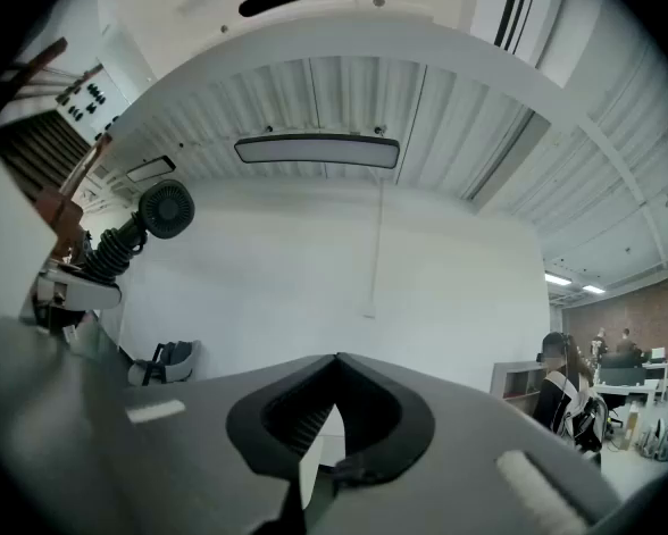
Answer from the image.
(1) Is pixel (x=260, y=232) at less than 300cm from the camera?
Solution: Yes.
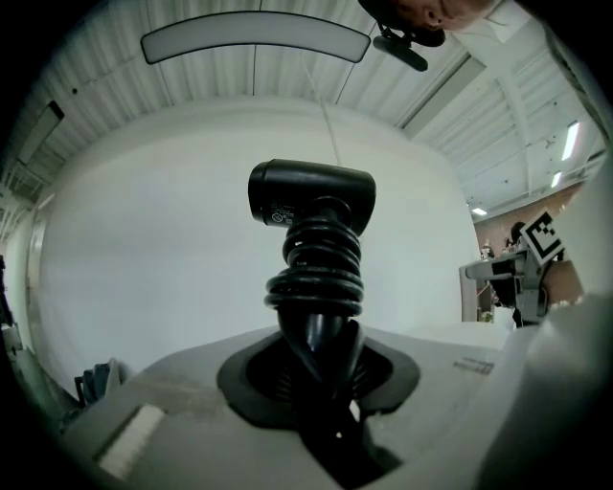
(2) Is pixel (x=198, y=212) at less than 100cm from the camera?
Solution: Yes.
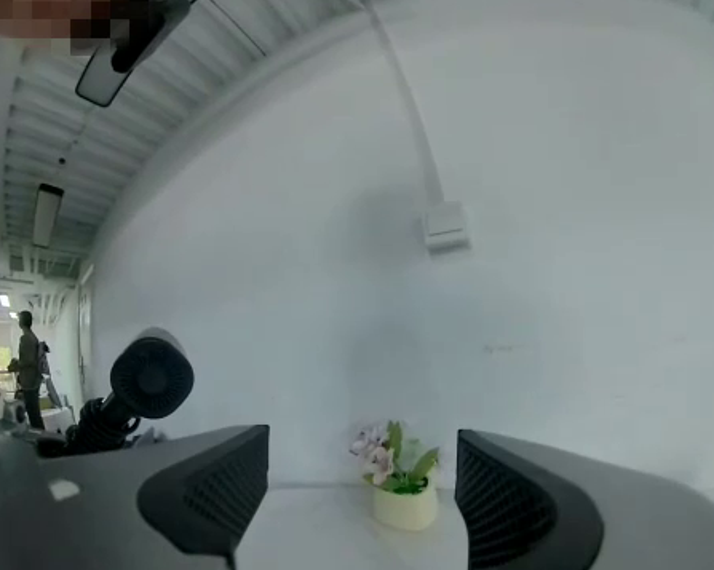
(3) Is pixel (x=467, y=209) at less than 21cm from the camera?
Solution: No.
